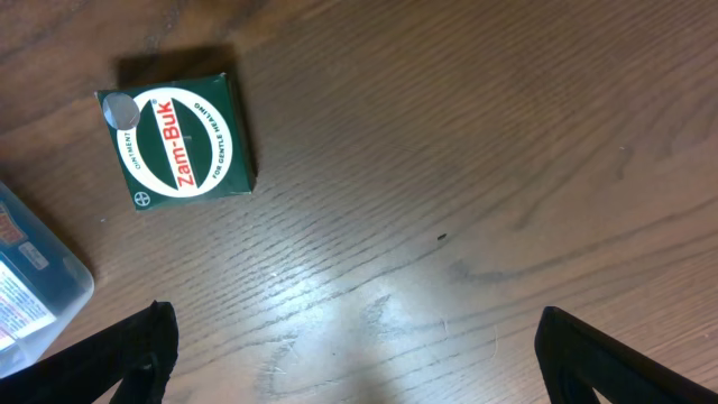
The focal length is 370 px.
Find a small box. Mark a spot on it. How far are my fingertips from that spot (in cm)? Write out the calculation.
Where the fingertips would meet: pixel (354, 334), depth ≈ 9.5 cm
Small box: pixel (181, 146), depth ≈ 18.0 cm
Ahead = object depth − fingertip depth = 18.0 − 9.5 = 8.5 cm
Right of the fingertips ≈ -8.7 cm
Down from the fingertips ≈ -6.2 cm
Straight-line distance = √(ahead² + right² + down²) = √(8.5² + (-8.7)² + (-6.2)²) = 13.7 cm
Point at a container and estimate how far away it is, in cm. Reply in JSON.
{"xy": [46, 278], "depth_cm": 20.1}
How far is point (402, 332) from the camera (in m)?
0.272
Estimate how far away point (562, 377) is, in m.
0.084
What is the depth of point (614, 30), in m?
0.216
